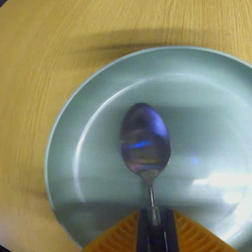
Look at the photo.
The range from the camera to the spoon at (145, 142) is 139 millimetres.
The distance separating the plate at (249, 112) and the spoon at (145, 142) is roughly 89 millimetres.
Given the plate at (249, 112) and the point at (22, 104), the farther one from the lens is the point at (22, 104).
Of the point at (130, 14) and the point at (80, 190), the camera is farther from the point at (130, 14).
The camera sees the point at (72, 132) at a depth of 157 millimetres.
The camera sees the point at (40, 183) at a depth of 177 millimetres.
